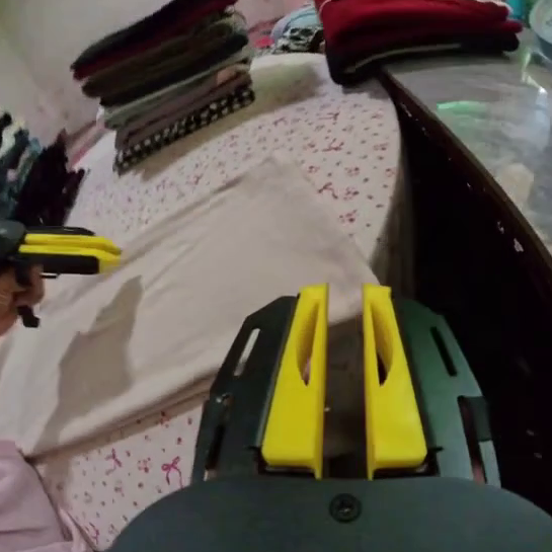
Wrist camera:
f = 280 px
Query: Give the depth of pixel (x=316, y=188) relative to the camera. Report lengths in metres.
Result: Around 0.335 m.
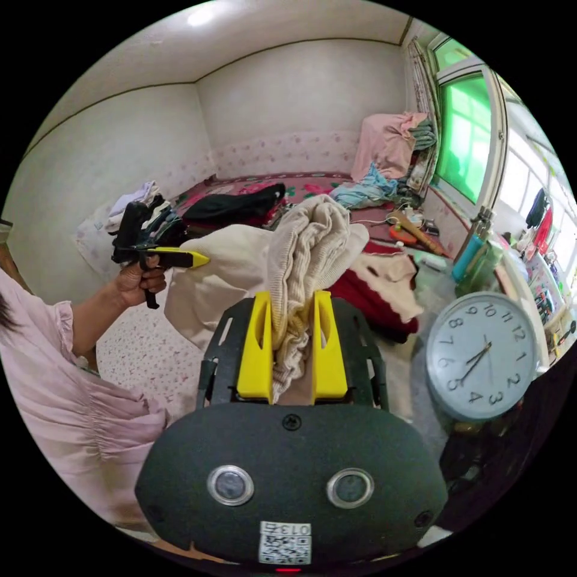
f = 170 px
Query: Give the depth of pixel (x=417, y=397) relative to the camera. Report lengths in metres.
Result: Around 0.261 m.
